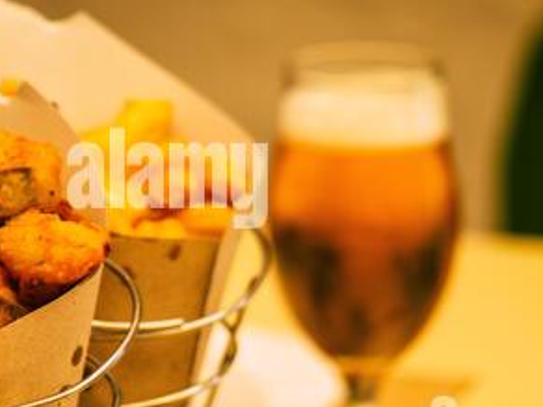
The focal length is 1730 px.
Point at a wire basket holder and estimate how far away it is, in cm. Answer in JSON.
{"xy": [93, 365], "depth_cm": 63.3}
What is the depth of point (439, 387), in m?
0.90
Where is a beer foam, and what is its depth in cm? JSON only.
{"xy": [367, 108], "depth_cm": 79.9}
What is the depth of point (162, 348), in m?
0.67
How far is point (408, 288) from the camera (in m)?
0.81
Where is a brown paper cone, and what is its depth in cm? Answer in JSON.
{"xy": [10, 348], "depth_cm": 55.9}
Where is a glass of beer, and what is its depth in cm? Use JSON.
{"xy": [361, 207], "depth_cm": 79.8}
